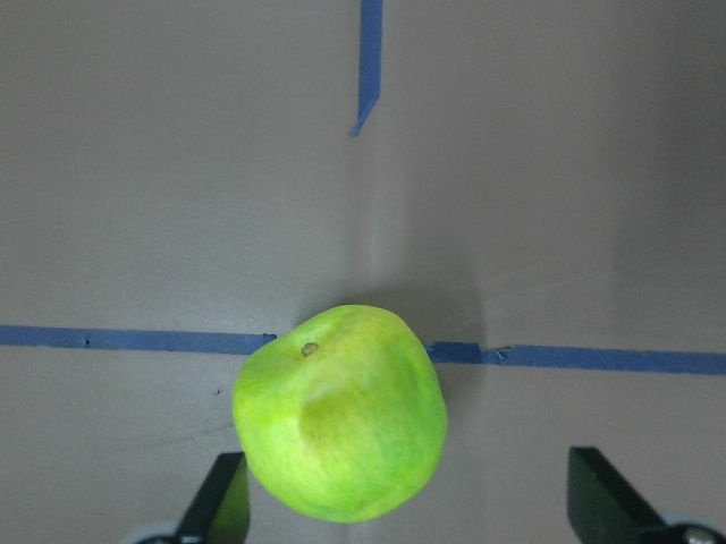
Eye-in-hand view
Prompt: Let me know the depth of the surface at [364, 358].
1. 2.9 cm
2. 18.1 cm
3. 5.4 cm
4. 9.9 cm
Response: 2

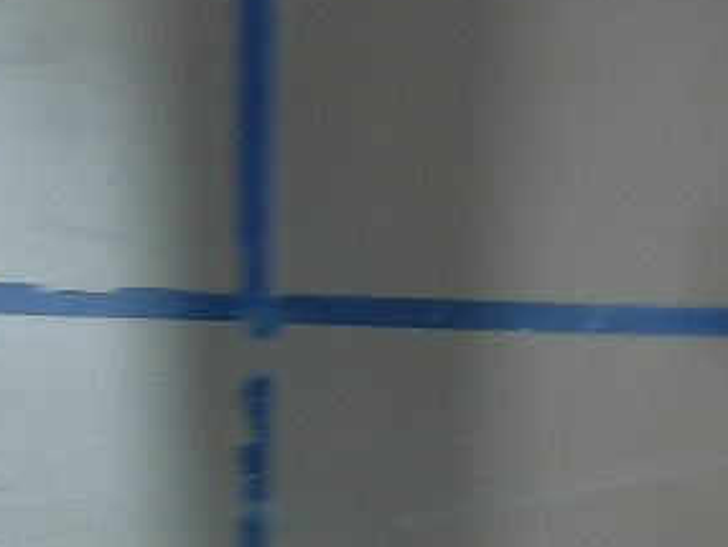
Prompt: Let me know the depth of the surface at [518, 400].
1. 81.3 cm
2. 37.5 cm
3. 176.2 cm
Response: 2

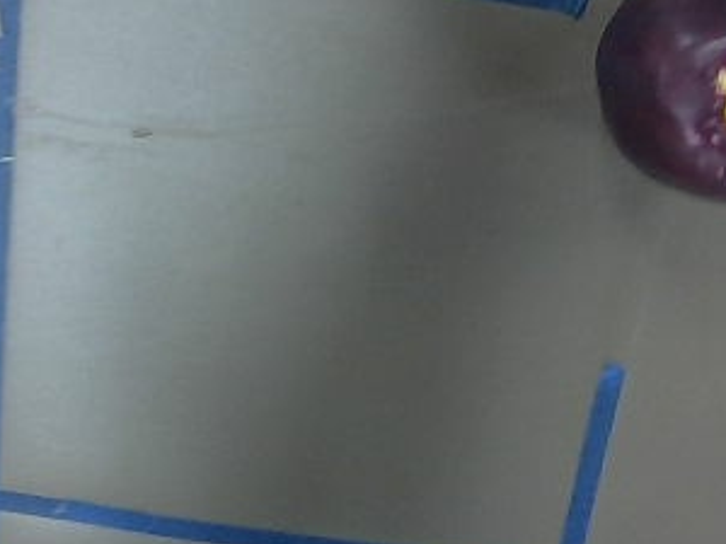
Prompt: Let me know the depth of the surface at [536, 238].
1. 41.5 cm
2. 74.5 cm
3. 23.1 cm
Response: 1

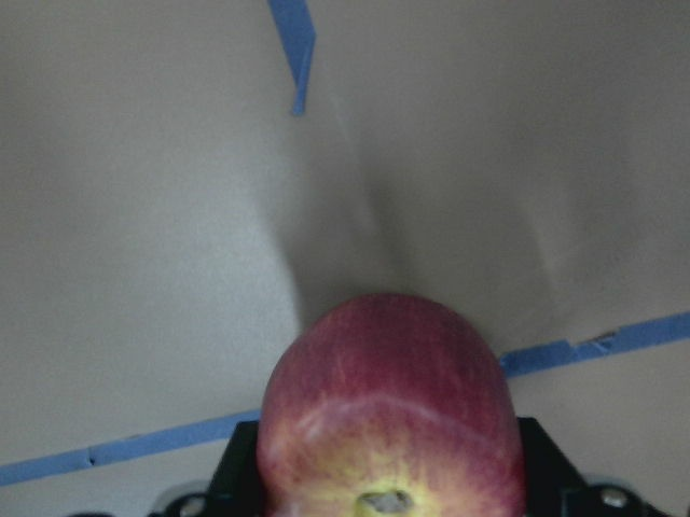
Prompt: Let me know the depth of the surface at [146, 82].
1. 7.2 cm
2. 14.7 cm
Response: 2

